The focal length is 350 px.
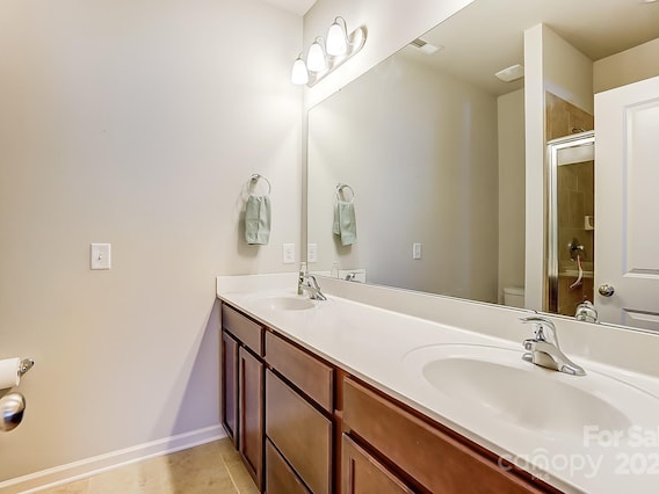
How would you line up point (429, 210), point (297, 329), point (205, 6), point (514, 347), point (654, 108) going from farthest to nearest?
point (205, 6) > point (429, 210) > point (297, 329) > point (514, 347) > point (654, 108)

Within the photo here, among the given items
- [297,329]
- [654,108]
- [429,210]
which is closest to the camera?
[654,108]

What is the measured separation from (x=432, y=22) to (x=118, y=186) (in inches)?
64.8

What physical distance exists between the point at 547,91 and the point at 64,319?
7.17 ft

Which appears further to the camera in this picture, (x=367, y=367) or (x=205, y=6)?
(x=205, y=6)

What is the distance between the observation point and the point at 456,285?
1328 millimetres

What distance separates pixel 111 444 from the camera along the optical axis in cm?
179

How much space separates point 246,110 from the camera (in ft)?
6.95

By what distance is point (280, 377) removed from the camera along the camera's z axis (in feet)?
4.28

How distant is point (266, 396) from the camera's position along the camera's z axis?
142 cm

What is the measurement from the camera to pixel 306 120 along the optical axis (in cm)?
231

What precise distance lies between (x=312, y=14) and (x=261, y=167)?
1.02 meters

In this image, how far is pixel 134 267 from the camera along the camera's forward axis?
72.3 inches

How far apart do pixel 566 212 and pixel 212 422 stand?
2.04 metres

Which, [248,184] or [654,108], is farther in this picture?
[248,184]

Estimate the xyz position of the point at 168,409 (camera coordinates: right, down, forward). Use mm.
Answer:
(-878, 892, 1927)

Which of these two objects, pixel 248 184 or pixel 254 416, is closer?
pixel 254 416

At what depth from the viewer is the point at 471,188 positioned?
1335 mm

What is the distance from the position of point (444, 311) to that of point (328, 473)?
0.69 m

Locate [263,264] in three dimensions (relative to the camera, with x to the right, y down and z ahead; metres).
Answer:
(-0.41, 0.11, 2.21)

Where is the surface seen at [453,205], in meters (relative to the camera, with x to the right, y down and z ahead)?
(0.49, -0.16, 1.40)

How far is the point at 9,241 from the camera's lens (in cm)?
157

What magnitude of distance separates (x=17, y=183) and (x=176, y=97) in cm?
84
